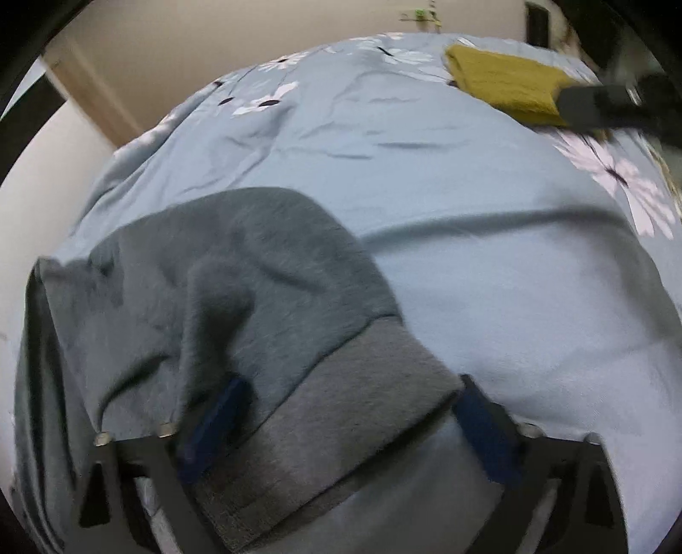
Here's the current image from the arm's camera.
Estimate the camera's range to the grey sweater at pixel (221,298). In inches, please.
Approx. 4.4 in

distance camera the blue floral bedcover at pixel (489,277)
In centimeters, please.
Approx. 12.9 cm

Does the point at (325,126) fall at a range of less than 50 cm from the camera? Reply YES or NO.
YES

